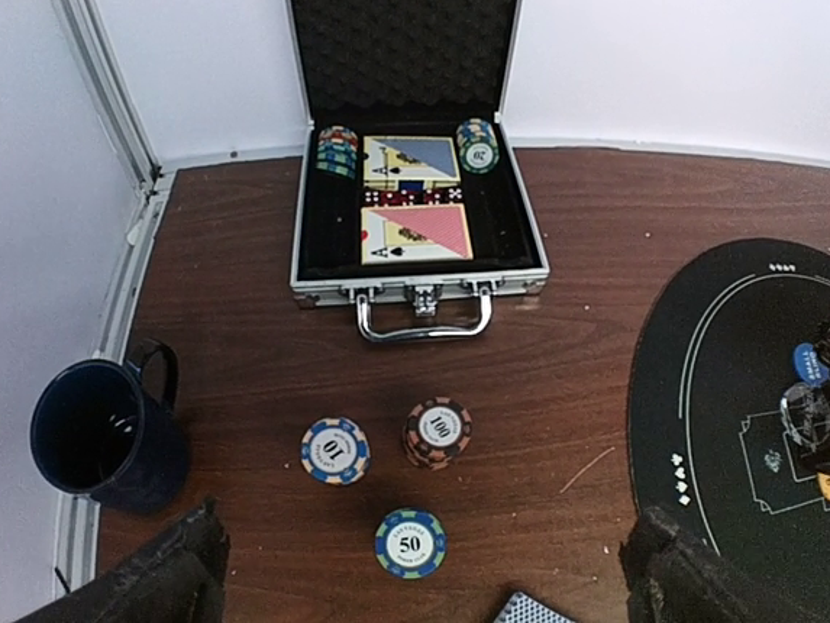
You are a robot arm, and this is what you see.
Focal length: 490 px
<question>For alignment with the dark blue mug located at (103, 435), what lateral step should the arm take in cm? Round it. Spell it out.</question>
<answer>twenty-four centimetres to the left</answer>
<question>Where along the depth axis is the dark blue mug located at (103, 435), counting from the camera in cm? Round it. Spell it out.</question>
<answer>thirty centimetres</answer>
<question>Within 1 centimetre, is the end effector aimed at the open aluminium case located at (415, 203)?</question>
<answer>nope</answer>
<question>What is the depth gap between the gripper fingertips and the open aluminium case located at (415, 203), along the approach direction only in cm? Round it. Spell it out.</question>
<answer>thirty-seven centimetres</answer>
